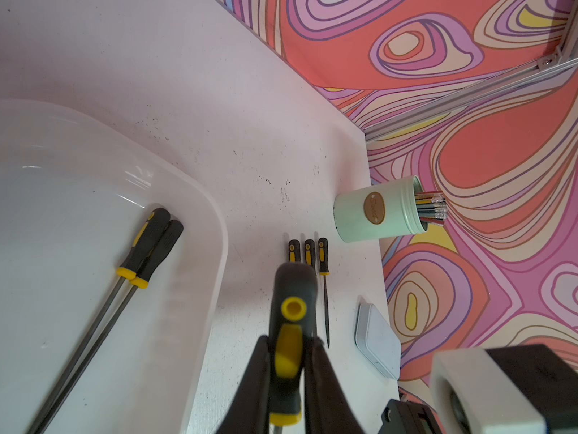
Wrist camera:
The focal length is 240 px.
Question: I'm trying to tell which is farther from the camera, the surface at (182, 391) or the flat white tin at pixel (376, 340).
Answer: the flat white tin at pixel (376, 340)

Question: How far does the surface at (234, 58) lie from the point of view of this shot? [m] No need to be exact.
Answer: ~0.36 m

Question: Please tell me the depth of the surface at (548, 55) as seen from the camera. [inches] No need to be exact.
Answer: ~22 in

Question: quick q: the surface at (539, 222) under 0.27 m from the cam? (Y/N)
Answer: N

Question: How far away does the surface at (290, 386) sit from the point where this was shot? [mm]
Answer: ~88 mm

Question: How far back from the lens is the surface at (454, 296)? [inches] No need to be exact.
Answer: ~25 in

